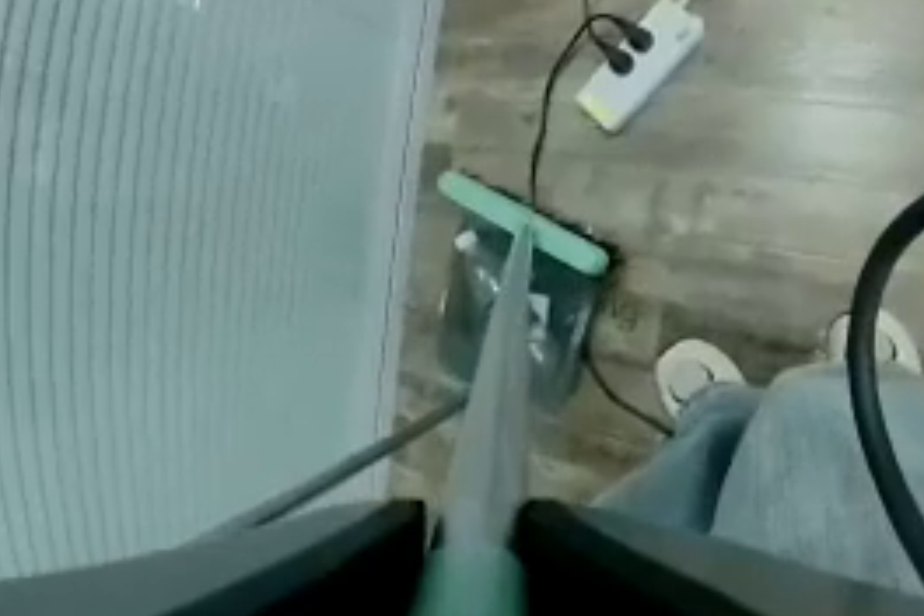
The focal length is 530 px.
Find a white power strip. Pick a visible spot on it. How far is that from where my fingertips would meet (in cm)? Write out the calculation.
Where the fingertips would meet: pixel (450, 499), depth ~ 10.7 cm
White power strip: pixel (614, 99), depth ~ 71.1 cm
Ahead = object depth - fingertip depth = 71.1 - 10.7 = 60.4 cm
Right of the fingertips ~ 19.0 cm
Down from the fingertips ~ -26.5 cm
Total distance = sqrt(ahead**2 + right**2 + down**2) = sqrt(60.4**2 + 19.0**2 + (-26.5)**2) = 68.6 cm
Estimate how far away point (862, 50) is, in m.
0.568
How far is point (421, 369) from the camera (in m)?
0.923
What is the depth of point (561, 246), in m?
0.604
